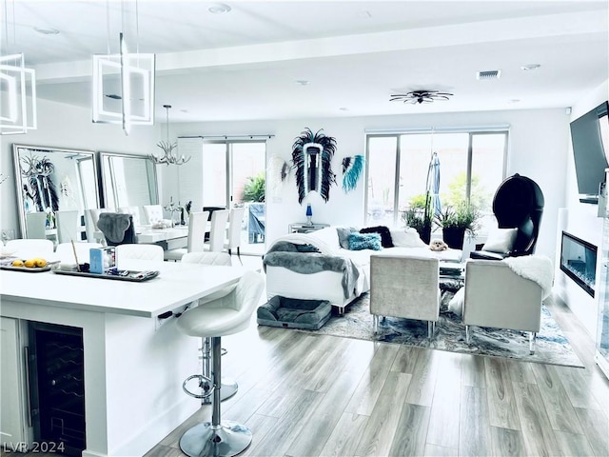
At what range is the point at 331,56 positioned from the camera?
393 cm

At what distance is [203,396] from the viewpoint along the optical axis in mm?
2338

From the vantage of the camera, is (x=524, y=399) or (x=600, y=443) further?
(x=524, y=399)

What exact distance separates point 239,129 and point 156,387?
6993mm

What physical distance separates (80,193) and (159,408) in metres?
5.76

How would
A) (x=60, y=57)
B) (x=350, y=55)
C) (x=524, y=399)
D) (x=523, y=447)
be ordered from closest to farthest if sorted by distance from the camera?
1. (x=523, y=447)
2. (x=524, y=399)
3. (x=350, y=55)
4. (x=60, y=57)

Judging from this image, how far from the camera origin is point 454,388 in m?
3.18

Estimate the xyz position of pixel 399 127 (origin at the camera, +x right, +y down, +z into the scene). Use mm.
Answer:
(1623, -1737, 7809)

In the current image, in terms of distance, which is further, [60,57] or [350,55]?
[60,57]

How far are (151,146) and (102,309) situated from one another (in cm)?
750

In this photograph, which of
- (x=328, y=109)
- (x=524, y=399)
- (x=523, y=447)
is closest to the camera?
(x=523, y=447)

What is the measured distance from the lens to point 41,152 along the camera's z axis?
666 centimetres

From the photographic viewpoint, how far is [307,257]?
491cm

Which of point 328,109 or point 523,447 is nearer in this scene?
point 523,447

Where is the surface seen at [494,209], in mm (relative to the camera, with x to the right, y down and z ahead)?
(2831, -277, 6793)

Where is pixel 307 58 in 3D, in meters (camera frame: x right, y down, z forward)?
(0.03, -1.49, 4.00)

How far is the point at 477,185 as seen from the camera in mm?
7508

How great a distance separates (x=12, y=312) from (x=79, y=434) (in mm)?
716

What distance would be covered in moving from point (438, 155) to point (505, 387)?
5.12 m

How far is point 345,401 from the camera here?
2982 millimetres

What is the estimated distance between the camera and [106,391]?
2.15m

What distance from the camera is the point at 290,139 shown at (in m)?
8.54

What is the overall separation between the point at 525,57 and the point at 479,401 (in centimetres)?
310
